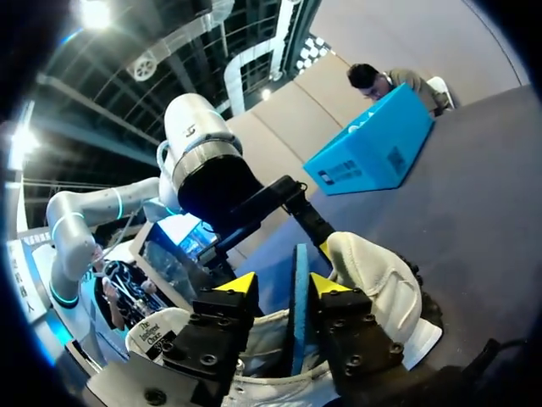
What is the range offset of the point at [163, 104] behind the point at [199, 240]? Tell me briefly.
The range offset of the point at [163, 104] beyond the point at [199, 240] is 1.24 meters.

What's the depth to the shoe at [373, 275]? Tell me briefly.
The range from the camera to the shoe at [373, 275] is 0.09 meters.

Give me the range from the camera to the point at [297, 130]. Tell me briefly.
From the lens, the point at [297, 130] is about 2.15 meters away.

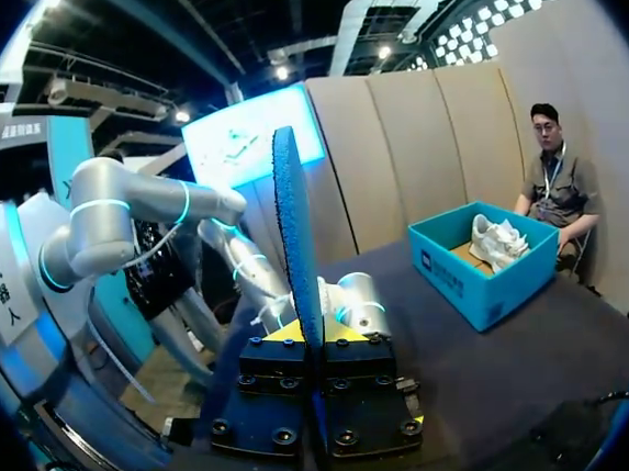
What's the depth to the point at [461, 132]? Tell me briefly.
The range from the camera to the point at [461, 132] is 1.91 meters.

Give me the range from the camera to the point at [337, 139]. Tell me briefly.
From the lens, the point at [337, 139] is about 1.81 meters away.

